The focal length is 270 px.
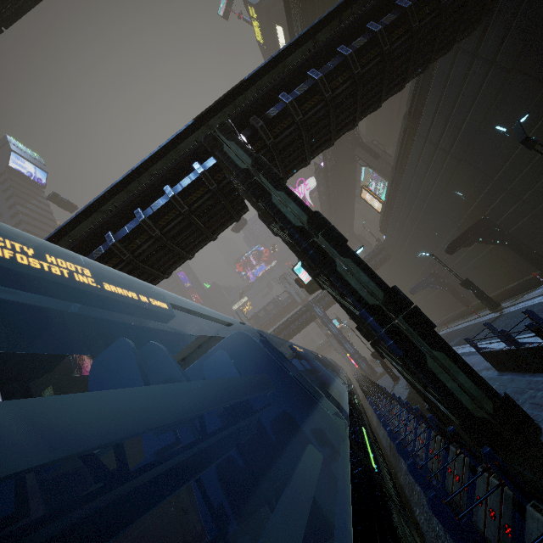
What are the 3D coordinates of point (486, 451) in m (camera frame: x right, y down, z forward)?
(2.53, 2.12, 3.19)

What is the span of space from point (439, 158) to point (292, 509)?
906 inches

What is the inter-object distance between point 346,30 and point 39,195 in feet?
276

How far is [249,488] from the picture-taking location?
4.44m

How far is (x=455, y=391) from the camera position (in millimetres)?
5746

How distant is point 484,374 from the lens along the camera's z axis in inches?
370

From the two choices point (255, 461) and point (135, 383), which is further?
point (255, 461)

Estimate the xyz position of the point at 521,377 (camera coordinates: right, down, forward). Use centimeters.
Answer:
(680, 287, 739)

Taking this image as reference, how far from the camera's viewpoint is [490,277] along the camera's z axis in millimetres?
23484

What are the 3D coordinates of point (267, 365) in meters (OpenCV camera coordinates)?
(-0.07, 1.72, 4.99)

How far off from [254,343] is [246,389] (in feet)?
7.79

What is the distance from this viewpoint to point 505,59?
485 inches

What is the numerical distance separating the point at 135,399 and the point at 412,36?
14.0 m

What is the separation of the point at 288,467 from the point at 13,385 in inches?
565

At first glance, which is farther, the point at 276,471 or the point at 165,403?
the point at 276,471

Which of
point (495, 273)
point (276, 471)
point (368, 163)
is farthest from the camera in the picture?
point (368, 163)

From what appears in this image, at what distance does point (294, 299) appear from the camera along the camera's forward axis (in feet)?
209

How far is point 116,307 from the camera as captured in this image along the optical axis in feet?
6.18

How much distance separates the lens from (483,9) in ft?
36.6

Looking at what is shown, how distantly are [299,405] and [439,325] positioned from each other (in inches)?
1355

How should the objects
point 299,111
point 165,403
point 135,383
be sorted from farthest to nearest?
point 299,111 → point 135,383 → point 165,403

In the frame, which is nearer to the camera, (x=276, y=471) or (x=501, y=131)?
(x=276, y=471)

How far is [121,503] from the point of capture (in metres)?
1.74
